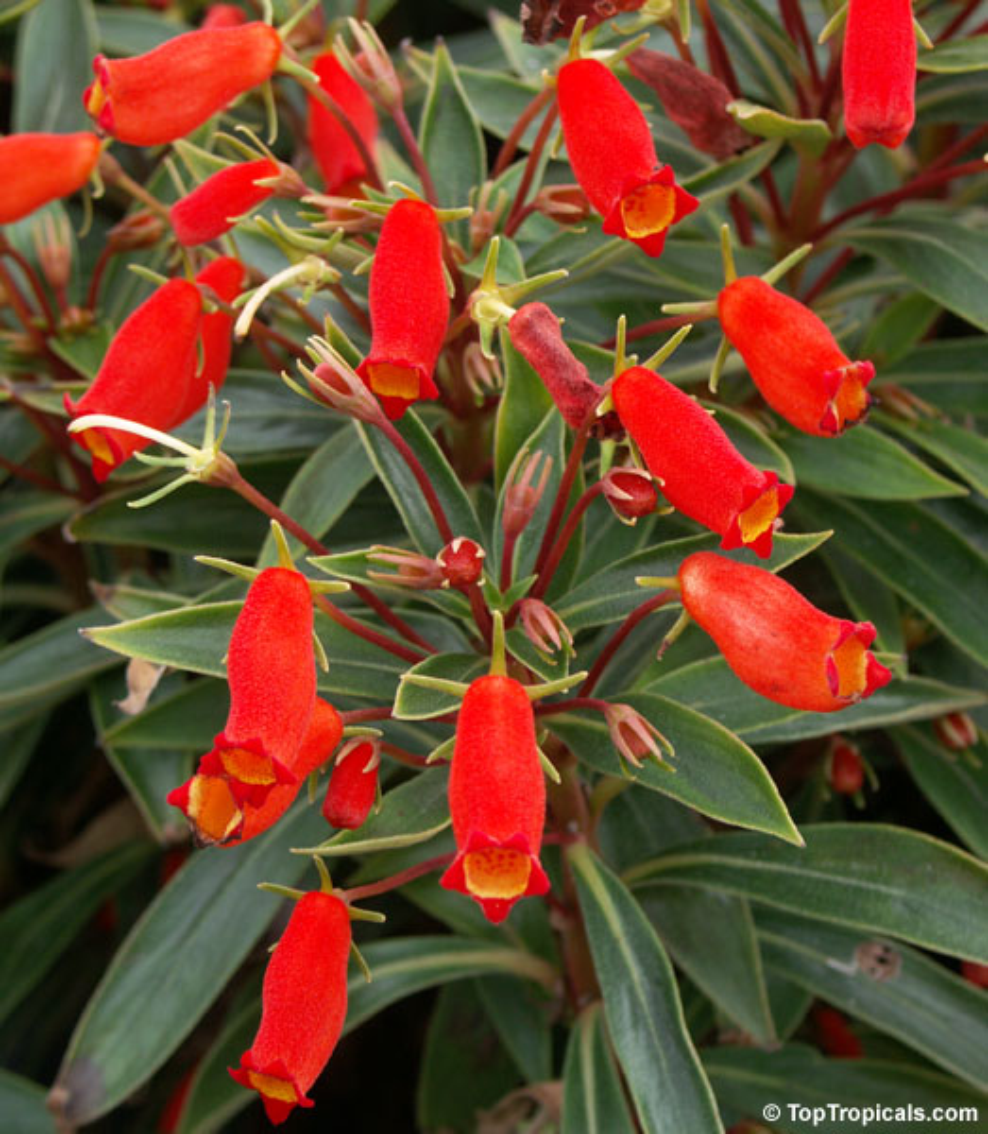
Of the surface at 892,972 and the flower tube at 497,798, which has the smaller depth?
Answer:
the flower tube at 497,798
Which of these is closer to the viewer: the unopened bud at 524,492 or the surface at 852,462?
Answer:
the unopened bud at 524,492
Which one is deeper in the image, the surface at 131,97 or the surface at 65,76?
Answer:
the surface at 65,76
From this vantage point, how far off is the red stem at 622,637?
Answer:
0.220 m
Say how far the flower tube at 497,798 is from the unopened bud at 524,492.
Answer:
0.040 m
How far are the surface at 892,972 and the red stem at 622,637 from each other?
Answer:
0.077 m
